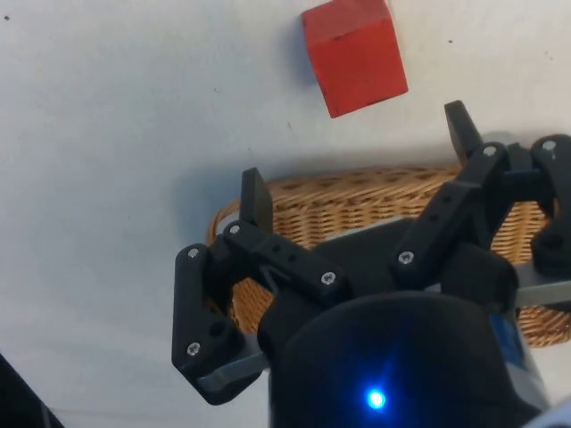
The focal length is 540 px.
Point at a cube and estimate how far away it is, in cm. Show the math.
Pixel: (354, 53)
Edge pixels: (313, 65), (396, 38)
Size in the image = √((396 - 313)² + (65 - 38)²) = 87 px
Physical size ≈ 4.7 cm
Depth = focal length × physical size / size in the image = 540 × 4.7 / 87 = 29.2 cm
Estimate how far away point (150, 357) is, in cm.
57.0
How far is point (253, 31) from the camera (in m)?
0.345
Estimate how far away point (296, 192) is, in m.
0.371
